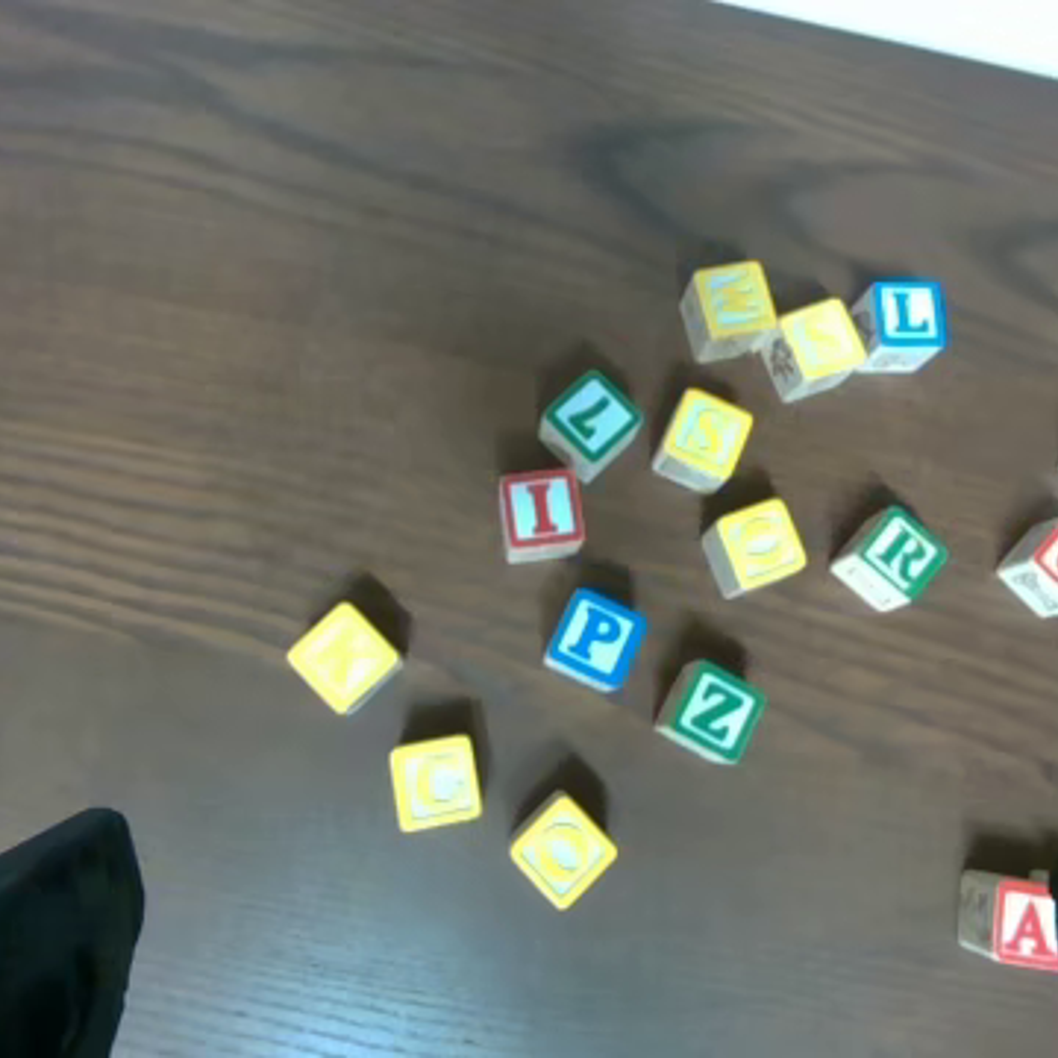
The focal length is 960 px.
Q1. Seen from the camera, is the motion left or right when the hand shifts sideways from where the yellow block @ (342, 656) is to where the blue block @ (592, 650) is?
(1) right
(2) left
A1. (1)

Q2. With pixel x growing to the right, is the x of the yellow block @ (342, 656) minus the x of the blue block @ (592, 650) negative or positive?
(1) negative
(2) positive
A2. (1)

